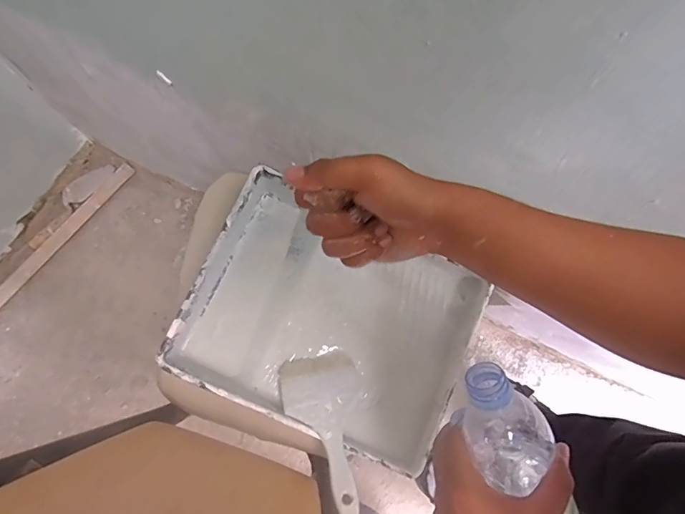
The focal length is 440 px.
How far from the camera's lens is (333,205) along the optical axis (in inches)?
12.70

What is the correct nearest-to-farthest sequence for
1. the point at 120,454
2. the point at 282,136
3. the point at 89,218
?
the point at 120,454, the point at 282,136, the point at 89,218

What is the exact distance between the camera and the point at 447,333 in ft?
1.979

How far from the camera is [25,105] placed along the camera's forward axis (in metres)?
1.080

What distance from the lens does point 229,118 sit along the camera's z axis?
65.9cm

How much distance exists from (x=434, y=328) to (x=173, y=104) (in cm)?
52.9

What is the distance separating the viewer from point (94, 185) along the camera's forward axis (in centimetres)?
119.0

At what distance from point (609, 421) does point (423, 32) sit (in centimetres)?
90.2

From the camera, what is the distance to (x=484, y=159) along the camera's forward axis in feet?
1.525

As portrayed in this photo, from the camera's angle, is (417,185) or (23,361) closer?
(417,185)

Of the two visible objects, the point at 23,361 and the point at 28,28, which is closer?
the point at 28,28

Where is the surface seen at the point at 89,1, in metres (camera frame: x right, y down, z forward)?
(-0.310, -0.312, 0.538)

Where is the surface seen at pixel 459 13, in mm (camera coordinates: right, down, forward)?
(85, -176, 318)

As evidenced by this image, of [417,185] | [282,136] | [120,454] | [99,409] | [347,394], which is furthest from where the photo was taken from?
[99,409]

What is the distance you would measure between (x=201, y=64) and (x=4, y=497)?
482mm

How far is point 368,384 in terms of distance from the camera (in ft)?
1.891

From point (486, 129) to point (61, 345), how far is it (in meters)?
1.182

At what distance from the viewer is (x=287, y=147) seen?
659 mm

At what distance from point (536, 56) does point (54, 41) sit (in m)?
0.712

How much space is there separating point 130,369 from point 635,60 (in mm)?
1166

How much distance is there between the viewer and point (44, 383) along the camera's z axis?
3.658ft

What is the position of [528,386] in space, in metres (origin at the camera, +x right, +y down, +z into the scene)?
(0.465, 0.324, 1.098)

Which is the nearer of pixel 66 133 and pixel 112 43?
pixel 112 43
